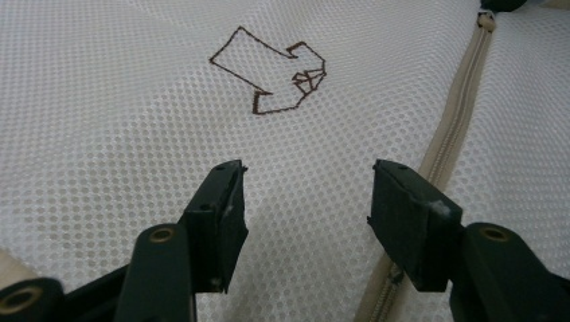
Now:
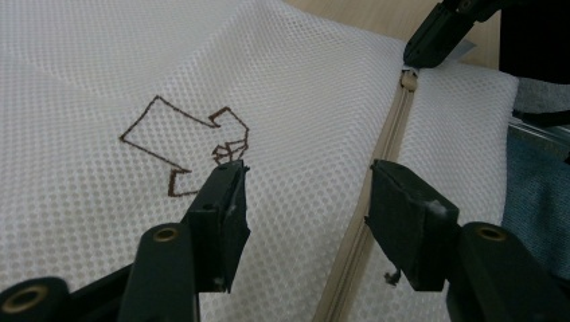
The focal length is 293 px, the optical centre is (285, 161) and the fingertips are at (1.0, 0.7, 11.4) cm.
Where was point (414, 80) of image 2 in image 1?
[492, 21]
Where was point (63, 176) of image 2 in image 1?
[163, 88]
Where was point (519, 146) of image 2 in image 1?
out of view
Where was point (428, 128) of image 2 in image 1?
[508, 65]
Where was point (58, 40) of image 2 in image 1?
out of view
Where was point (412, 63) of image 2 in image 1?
[489, 5]
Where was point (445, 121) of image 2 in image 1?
[528, 59]
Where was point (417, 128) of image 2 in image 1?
[497, 65]
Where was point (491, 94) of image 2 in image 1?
out of view
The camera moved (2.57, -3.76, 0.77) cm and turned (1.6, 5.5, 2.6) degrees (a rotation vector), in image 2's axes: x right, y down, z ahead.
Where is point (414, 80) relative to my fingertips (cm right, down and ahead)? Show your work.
Match in image 1: (492, 21)
Lens distortion: small
Without the rotation = (492, 21) rotated by (-1.6, -5.5, -2.6) degrees = (444, 31)
Shift in y = 31 − 80 = -49 px
Pixels from centre = 31 − 161 = -130 px
Depth = (focal length × move down − pixels from centre × move ahead) / shift = (293 × (-3.76) − (-130) × 0.77) / (-49) = (-1101.68 − (-100.1)) / (-49) = -1001.58 / (-49) = 20.4 cm
Right of the camera = (x − centre x) × depth / focal length = (414 − 285) × 20.4 / 293 = 9.0 cm
Down from the camera = (y − centre y) × depth / focal length = (80 − 161) × 20.4 / 293 = -5.6 cm
Offset = (right, down, depth) − fingertips = (9.0, -5.6, 20.4) − (1.0, 0.7, 11.4) = (8.0, -6.3, 9.0) cm
Between the fingers? no
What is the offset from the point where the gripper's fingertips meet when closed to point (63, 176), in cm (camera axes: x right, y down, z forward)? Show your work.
Match in image 1: (163, 88)
Lens distortion: small
Without the rotation = (163, 88) rotated by (-1.6, -5.5, -2.6) degrees = (126, 100)
Shift in y = 100 − 176 = -76 px
Pixels from centre = 100 − 161 = -61 px
Depth = (focal length × move down − pixels from centre × move ahead) / shift = (293 × (-3.76) − (-61) × 0.77) / (-76) = (-1101.68 − (-46.97)) / (-76) = -1054.71 / (-76) = 13.9 cm
Right of the camera = (x − centre x) × depth / focal length = (63 − 285) × 13.9 / 293 = -10.5 cm
Down from the camera = (y − centre y) × depth / focal length = (176 − 161) × 13.9 / 293 = 0.7 cm
Offset = (right, down, depth) − fingertips = (-10.5, 0.7, 13.9) − (1.0, 0.7, 11.4) = (-11.5, 0.0, 2.5) cm
Between the fingers? no
